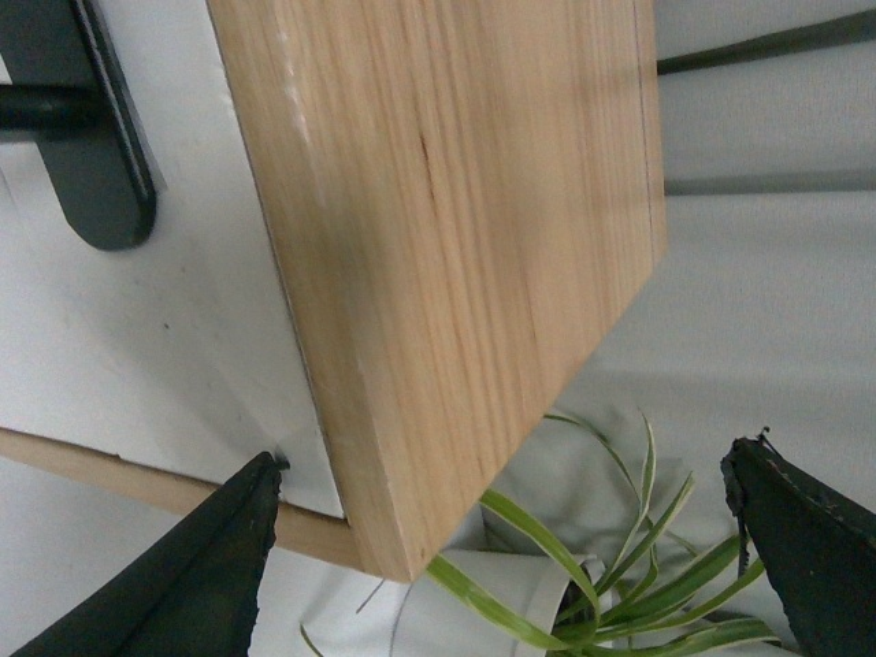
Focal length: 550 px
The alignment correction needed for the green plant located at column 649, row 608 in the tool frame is 6 inches right and 12 inches down.
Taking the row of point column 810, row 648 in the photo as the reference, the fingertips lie above it.
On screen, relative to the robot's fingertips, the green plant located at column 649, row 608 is lower.
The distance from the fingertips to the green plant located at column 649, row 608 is 15 inches.
